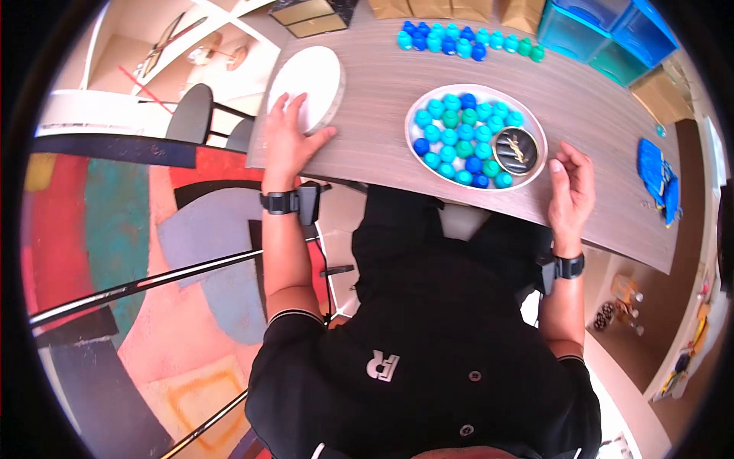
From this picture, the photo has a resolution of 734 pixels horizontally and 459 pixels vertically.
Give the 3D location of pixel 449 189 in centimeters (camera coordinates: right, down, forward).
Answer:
(10.9, -7.6, 34.7)

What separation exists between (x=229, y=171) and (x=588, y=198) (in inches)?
35.59

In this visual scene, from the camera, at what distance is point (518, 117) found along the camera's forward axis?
263 mm

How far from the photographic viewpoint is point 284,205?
347 mm

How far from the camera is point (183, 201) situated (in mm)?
468

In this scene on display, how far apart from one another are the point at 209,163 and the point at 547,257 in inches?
35.01

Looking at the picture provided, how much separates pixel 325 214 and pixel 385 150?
821 millimetres

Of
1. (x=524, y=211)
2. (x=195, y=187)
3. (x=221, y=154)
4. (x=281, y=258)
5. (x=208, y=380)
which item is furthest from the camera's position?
(x=221, y=154)

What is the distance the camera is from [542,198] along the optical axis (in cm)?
30.3

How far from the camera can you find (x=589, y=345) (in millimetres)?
589

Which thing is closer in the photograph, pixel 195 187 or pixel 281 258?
pixel 281 258

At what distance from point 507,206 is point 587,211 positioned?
0.132 metres

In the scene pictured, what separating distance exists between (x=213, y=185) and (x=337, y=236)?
648mm

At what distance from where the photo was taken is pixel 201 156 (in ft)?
1.839

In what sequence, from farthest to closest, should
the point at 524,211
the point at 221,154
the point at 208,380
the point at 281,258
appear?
the point at 221,154
the point at 208,380
the point at 281,258
the point at 524,211

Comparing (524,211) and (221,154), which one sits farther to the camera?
(221,154)

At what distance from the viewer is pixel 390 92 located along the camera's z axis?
1.132 ft

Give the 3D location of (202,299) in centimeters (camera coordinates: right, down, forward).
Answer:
(-45.9, 15.8, 46.9)

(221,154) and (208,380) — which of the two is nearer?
(208,380)

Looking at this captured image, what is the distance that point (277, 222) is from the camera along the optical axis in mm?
355

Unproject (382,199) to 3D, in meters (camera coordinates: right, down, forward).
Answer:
(0.008, -0.091, 0.556)

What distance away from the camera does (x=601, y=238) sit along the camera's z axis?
28.7cm

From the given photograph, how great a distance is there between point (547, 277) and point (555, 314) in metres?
0.083
